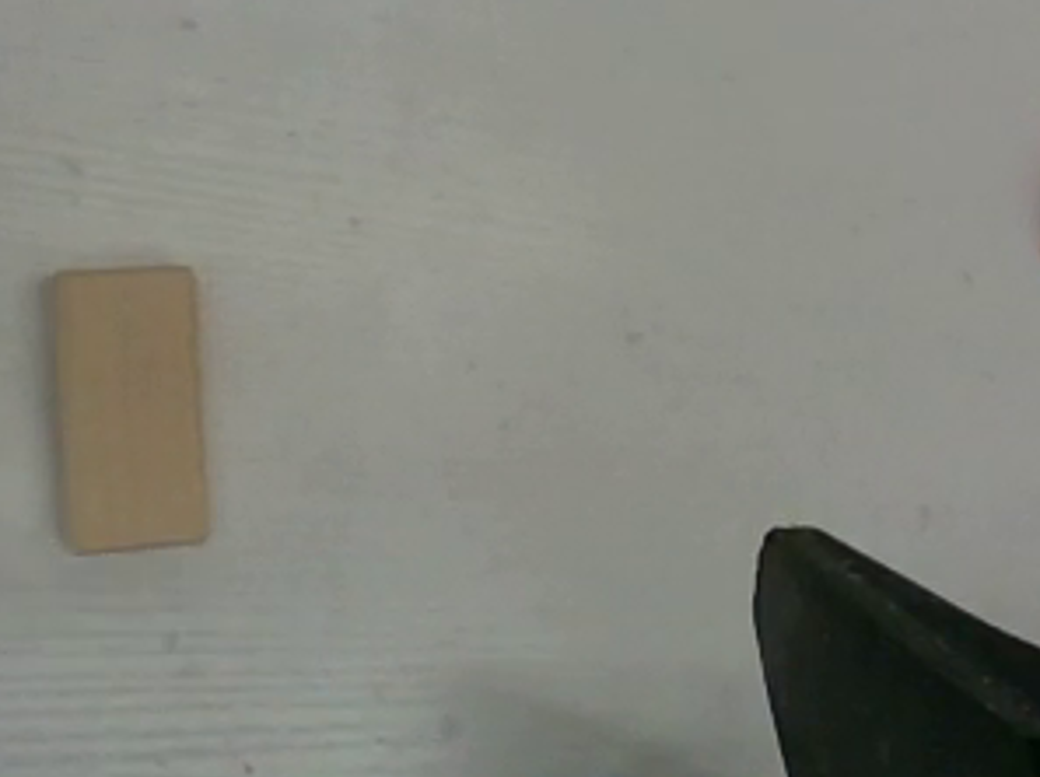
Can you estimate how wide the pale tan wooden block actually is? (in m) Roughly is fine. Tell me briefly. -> The estimated width of the pale tan wooden block is 0.03 meters.
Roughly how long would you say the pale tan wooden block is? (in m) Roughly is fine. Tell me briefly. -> The length of the pale tan wooden block is about 0.06 meters.
